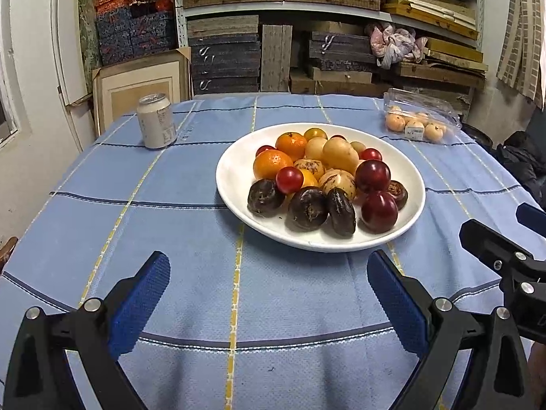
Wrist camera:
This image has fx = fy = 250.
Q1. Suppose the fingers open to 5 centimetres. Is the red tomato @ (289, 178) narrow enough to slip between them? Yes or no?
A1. yes

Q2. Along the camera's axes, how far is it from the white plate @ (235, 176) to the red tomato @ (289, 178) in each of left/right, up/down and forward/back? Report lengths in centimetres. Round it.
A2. right 6 centimetres / down 0 centimetres / back 7 centimetres

